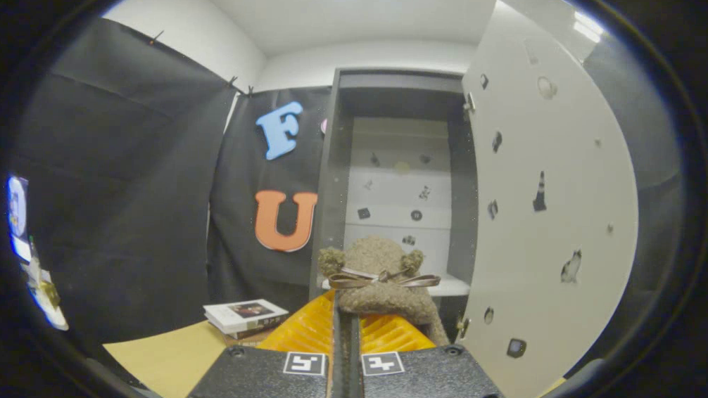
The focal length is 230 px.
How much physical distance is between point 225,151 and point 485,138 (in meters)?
1.17

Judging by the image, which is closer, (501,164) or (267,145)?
(501,164)

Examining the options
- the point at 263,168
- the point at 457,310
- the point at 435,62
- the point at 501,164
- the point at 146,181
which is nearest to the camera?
the point at 501,164

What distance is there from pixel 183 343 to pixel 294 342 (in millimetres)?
705

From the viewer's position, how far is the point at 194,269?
0.86 meters

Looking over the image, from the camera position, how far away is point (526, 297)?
221 millimetres

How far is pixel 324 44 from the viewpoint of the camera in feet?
6.03

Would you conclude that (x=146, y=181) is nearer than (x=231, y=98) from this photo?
Yes

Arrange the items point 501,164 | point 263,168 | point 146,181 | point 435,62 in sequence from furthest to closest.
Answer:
point 435,62
point 263,168
point 146,181
point 501,164

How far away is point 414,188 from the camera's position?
757mm

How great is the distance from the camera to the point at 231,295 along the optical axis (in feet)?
2.99

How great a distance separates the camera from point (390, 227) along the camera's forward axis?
73.7 centimetres

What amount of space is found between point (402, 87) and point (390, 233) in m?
0.51

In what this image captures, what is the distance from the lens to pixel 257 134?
1.13 meters

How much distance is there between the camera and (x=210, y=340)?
0.48 m

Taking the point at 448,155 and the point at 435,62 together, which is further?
the point at 435,62

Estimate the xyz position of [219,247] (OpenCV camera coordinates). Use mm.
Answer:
(-654, 269, 964)

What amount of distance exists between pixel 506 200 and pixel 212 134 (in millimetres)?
1278

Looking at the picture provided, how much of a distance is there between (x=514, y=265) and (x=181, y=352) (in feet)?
2.65

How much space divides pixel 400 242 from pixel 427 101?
0.51 metres

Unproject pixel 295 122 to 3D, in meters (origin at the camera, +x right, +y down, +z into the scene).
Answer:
(-0.297, -0.464, 1.116)

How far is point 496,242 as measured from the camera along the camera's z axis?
0.35m

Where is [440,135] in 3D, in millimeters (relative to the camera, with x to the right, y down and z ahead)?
(323, -271, 784)
